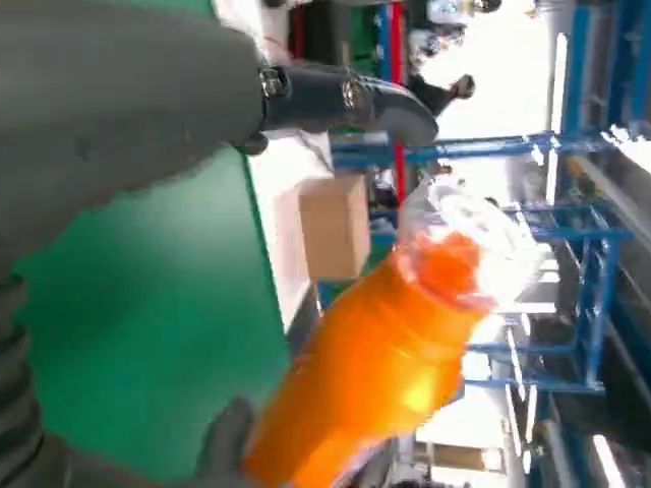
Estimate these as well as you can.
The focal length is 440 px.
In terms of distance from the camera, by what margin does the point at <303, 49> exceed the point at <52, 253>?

roughly 58.5 centimetres

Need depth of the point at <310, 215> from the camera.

roughly 101.1 centimetres

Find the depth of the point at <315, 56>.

roughly 95.5 centimetres

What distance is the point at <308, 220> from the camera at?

roughly 101.6 centimetres

